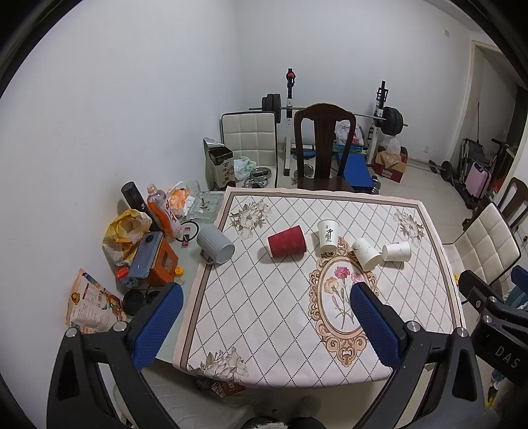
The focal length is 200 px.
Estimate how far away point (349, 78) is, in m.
1.62
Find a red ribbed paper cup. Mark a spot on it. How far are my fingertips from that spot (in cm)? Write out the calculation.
Where the fingertips would meet: pixel (265, 275), depth ≈ 13.1 cm
Red ribbed paper cup: pixel (288, 242), depth ≈ 57.3 cm
Forward = object depth - fingertip depth = 57.3 - 13.1 = 44.2 cm
Right of the fingertips ≈ 6.6 cm
Down from the fingertips ≈ 2.0 cm
Straight-line distance = √(forward² + right² + down²) = √(44.2² + 6.6² + 2.0²) = 44.7 cm
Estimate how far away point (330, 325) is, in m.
0.46
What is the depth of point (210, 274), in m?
0.59
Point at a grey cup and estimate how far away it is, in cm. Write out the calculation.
Pixel: (217, 247)
Edge pixels: (199, 232), (227, 261)
Apparent size = √((227 - 199)² + (261 - 232)²) = 40 px
Real size ≈ 12.3 cm
Depth = focal length × real size / apparent size = 200 × 12.3 / 40 = 61.5 cm
